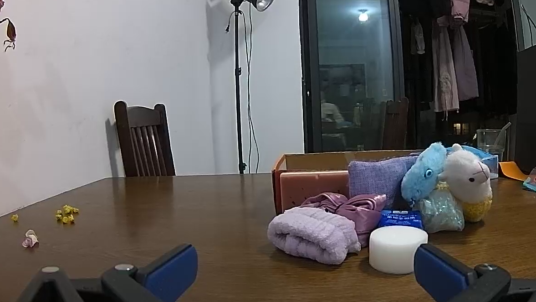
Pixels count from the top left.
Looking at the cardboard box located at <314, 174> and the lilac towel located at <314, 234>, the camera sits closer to the lilac towel.
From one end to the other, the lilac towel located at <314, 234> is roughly 10.0 centimeters.
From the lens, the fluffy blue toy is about 40.3 centimeters away.
